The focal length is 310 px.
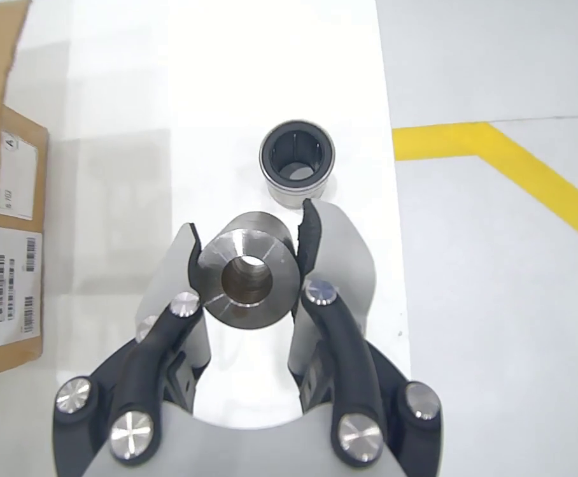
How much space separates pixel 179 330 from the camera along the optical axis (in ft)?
0.27

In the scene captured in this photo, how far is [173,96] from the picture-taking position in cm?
28.5

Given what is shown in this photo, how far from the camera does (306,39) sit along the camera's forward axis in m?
0.28

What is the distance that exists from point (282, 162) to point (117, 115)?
0.598ft

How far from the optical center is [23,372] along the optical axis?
27.0 cm

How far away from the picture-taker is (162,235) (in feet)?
0.91

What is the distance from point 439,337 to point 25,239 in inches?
35.60

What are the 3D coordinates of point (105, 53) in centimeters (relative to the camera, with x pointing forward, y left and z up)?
(29.1, 19.7, 19.9)

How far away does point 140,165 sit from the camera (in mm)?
282

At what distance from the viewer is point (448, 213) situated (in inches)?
34.38

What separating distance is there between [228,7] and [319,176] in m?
0.23

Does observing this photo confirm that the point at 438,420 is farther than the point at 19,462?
No

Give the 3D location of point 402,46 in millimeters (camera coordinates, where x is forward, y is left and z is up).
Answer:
(923, -350, 594)

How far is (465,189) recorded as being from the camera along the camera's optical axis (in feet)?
2.88

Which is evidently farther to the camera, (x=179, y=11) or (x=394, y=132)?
(x=394, y=132)

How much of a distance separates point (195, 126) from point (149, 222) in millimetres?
103

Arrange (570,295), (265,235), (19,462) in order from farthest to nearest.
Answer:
(570,295) → (19,462) → (265,235)

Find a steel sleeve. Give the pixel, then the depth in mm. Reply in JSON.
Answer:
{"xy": [250, 279], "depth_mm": 100}
